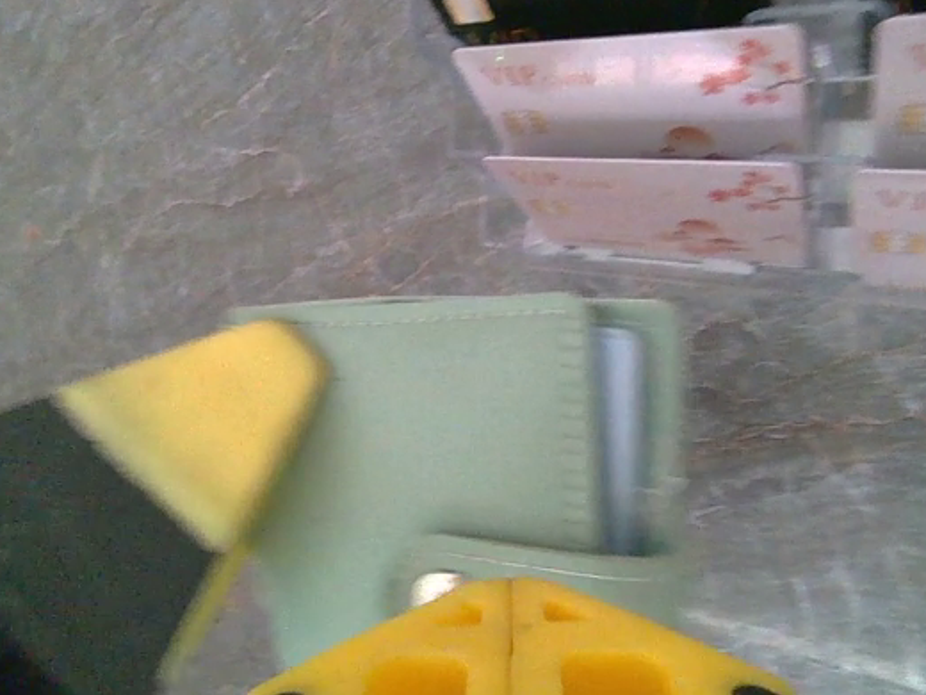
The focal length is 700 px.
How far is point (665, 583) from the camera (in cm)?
11.2
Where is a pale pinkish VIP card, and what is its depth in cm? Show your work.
Position in the image: (656, 209)
Endpoints: (523, 207), (804, 215)
Size in pixels = √((804 - 523)² + (215 - 207)²) = 281 px
Physical size ≈ 8.3 cm
Depth = focal length × physical size / size in pixels = 700 × 8.3 / 281 = 20.7 cm
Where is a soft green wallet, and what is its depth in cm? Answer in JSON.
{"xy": [446, 458], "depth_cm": 12.6}
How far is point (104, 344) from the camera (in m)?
0.387
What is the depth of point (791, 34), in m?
0.140
